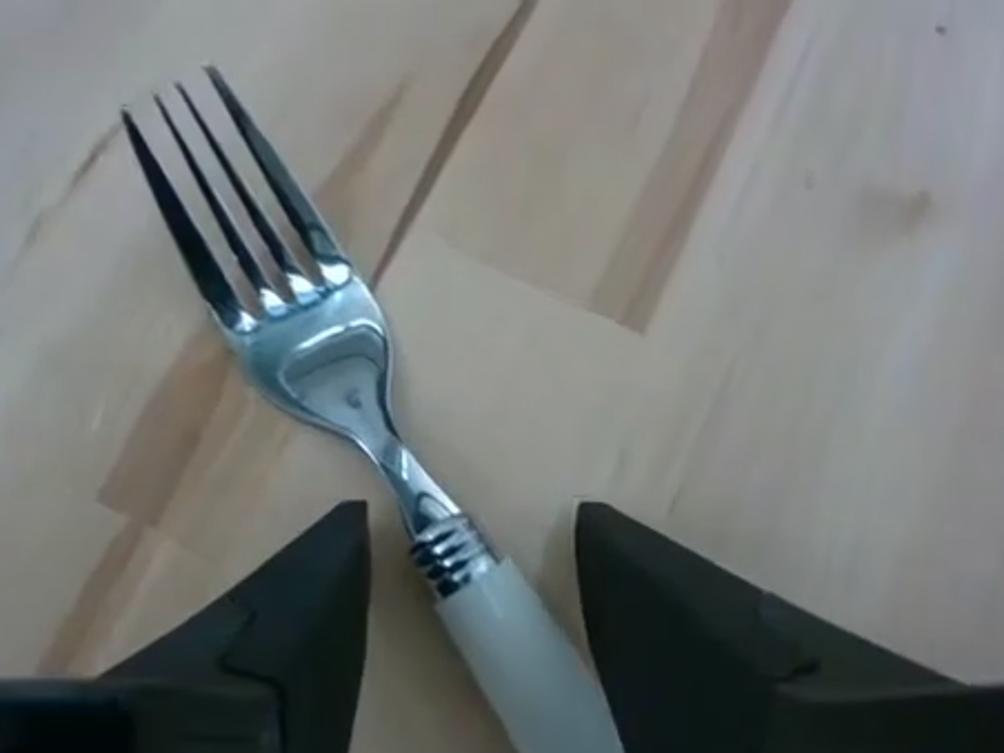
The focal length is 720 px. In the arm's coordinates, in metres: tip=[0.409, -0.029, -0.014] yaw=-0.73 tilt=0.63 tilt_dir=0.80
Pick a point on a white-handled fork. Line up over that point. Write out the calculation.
White-handled fork: pixel (336, 400)
Where the gripper would land: (474, 531)
Error right in the picture ≈ -0.021 m
Error up in the picture ≈ 0.019 m
Picture right, in the arm's axes = (cos(yaw), sin(yaw)) = (cos(-0.73), sin(-0.73)) = (0.745, -0.667)
Picture up, in the arm's axes = (-sin(yaw), cos(yaw)) = (0.667, 0.745)
Move = error right * picture right + error up * picture up = -0.021 * (0.745, -0.667) + 0.019 * (0.667, 0.745) = (-0.003, 0.028) m
Goal = tip + move = (0.409, -0.029) + (-0.003, 0.028) = (0.406, -0.001) m
Distance to move = sqrt((-0.003)^2 + 0.028^2) = 0.028 m
Lined up to begin with (within 0.02 m)? 0.028 >= 0.02, so no
